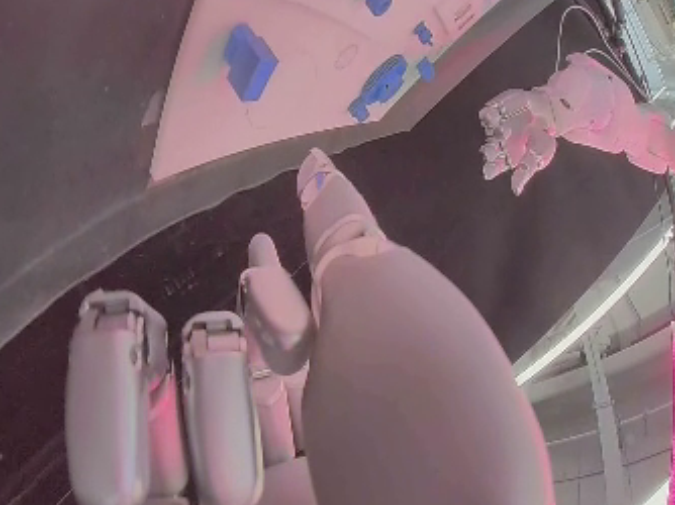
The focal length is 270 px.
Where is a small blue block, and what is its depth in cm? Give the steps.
Position in the image: (249, 61)
Opposite edges: (233, 88), (260, 38)
Apparent span = √((260 - 233)² + (88 - 38)²) = 57 px
Actual span ≈ 2.3 cm
Depth = focal length × actual span / apparent span = 270 × 2.3 / 57 = 10.9 cm
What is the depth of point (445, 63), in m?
0.411
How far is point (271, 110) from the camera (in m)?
0.191
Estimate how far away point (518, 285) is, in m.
1.155
